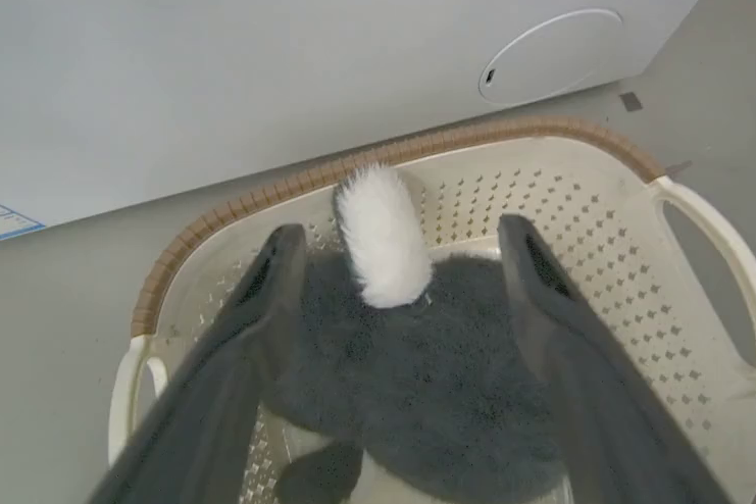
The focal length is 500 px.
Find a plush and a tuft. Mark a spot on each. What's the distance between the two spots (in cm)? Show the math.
Plush: at (423, 393), depth ≈ 27.2 cm
Tuft: at (384, 235), depth ≈ 27.7 cm
Offset across the image ≈ 8.9 cm
Depth offset = 27.7 − 27.2 = 0.5 cm
Distance = √(offset across the image² + depth offset²) = √(8.9² + 0.5²) = 8.9 cm
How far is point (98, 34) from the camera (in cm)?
24.3
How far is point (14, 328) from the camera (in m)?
0.404
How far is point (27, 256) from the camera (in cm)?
42.4
